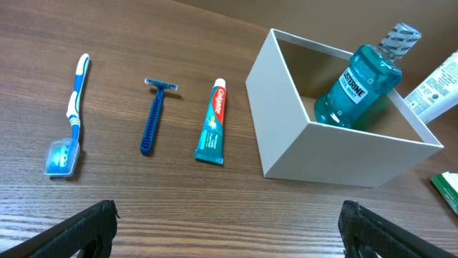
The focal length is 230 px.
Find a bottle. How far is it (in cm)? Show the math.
Position in the image: (371, 76)
Endpoints: (349, 60), (387, 92)
Size in the image = sqrt((387 - 349)^2 + (92 - 60)^2) = 50 px
Physical size ≈ 6.9 cm
Distance from the camera = focal length * physical size / size in the image = 230 * 6.9 / 50 = 31.7 cm
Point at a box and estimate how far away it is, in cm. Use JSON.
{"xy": [313, 151], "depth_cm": 25.0}
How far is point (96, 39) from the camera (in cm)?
35.6
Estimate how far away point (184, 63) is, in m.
0.39
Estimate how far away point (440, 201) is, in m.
0.37
